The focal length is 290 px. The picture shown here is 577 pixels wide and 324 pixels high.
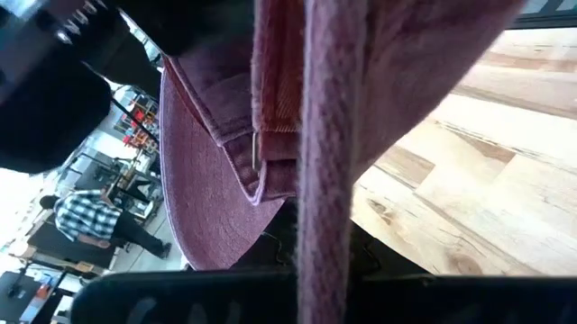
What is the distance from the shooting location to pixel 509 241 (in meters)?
0.241

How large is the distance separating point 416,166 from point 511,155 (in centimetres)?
10.1

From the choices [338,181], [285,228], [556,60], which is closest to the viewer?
[338,181]

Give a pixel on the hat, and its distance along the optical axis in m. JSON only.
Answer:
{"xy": [326, 162], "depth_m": 0.054}

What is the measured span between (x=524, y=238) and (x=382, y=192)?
16.7 centimetres

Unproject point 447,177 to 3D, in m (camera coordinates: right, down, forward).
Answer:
(0.172, 0.014, 0.318)

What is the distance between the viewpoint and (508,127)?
29.1 cm

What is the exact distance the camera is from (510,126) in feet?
0.950

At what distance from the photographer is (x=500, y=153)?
285mm

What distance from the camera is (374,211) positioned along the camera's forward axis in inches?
14.85

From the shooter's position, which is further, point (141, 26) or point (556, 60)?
point (556, 60)

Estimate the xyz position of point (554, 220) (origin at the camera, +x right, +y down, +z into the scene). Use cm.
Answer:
(20.5, 4.4, 22.4)

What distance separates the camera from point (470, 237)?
0.882ft

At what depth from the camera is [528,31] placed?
0.327 metres

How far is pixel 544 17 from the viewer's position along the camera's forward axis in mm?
319

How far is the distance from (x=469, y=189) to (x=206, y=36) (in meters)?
0.292

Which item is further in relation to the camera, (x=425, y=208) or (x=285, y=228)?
(x=425, y=208)

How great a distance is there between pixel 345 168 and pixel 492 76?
374 millimetres
